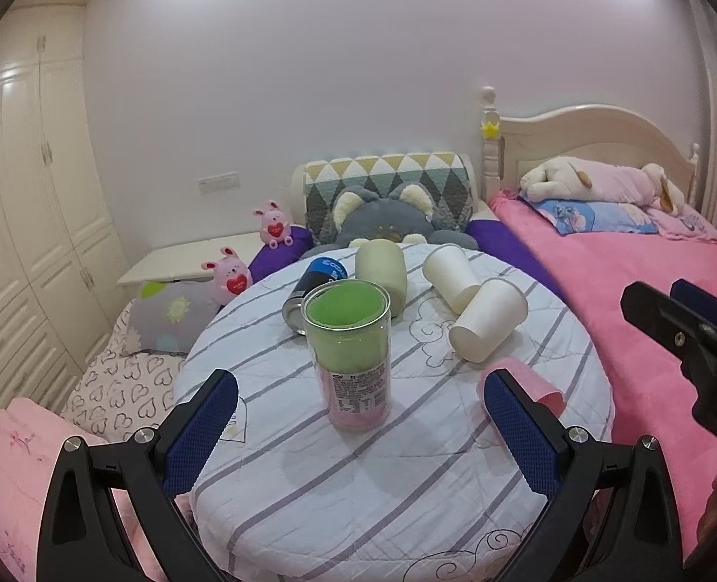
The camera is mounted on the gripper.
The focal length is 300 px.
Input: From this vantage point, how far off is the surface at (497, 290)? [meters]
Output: 0.318 m or so.
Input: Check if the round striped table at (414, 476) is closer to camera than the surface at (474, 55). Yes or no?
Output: Yes.
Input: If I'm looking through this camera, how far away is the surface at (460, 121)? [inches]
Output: About 42.2 in.
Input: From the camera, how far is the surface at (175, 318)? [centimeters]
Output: Maybe 99.5 cm.
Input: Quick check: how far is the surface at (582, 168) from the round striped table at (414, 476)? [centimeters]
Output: Best guess: 133.6 cm.
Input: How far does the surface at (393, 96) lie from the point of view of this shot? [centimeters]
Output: Approximately 104.2 cm.
